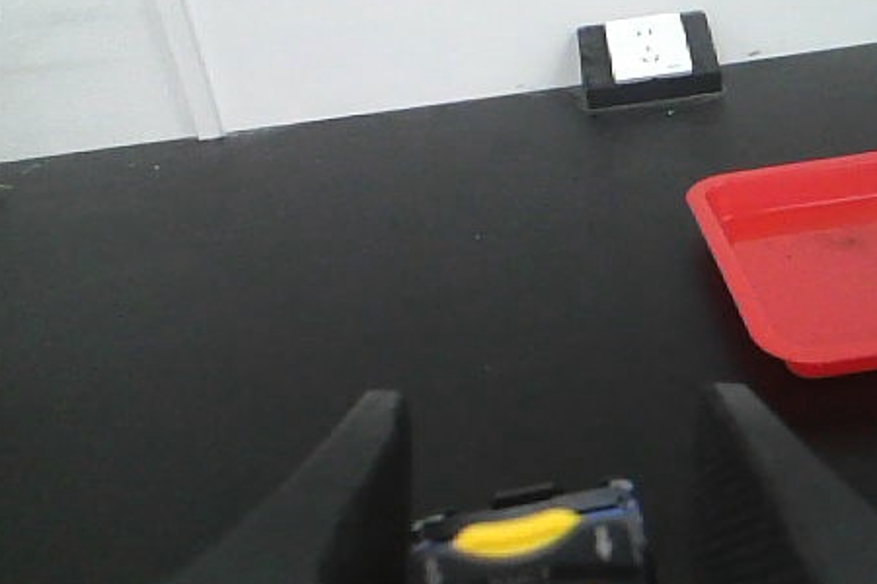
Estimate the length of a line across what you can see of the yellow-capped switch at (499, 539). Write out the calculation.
Physical span ≈ 1.3 cm
Edges: (456, 548), (578, 523)
Span in pixels = √((578 - 456)² + (548 - 523)²) = 125 px
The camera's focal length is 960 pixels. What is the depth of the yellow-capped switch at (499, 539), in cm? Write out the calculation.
Distance from the camera = focal length × physical span / span in pixels = 960 × 1.3 / 125 = 10.0 cm
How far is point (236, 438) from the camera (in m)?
0.603
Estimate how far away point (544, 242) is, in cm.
78.3
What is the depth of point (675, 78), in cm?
102.9
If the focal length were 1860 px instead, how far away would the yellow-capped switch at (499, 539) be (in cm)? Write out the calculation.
Distance from the camera = focal length × physical span / span in pixels = 1860 × 1.3 / 125 = 19.3 cm
